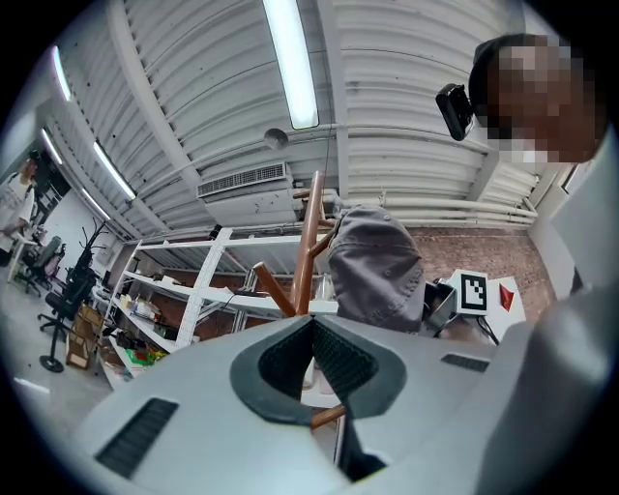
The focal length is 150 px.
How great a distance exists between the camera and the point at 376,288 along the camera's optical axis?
0.141m

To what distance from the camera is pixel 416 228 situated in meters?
1.620

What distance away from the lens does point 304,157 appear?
1446 millimetres

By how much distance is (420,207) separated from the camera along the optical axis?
4.816ft

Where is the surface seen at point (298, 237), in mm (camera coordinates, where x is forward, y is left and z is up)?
(952, 78, 53)

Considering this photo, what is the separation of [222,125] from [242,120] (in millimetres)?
235

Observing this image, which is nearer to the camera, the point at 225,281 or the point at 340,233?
the point at 340,233

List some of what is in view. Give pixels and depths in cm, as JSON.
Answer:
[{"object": "cap", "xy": [373, 266], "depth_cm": 15.5}, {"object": "pole", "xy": [307, 251], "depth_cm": 26.5}]

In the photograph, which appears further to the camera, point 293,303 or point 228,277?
point 228,277

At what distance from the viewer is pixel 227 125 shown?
113.5 cm

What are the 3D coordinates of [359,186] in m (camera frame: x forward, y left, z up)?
(1.656, -0.596, 0.723)

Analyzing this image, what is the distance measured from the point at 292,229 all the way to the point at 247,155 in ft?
3.421

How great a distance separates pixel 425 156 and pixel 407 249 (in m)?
1.836

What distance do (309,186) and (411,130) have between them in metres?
1.251

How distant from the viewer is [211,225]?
7.597 ft

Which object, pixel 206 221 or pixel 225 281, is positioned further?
pixel 206 221

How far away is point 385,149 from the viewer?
4.129 ft

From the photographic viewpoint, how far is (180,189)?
177.5cm
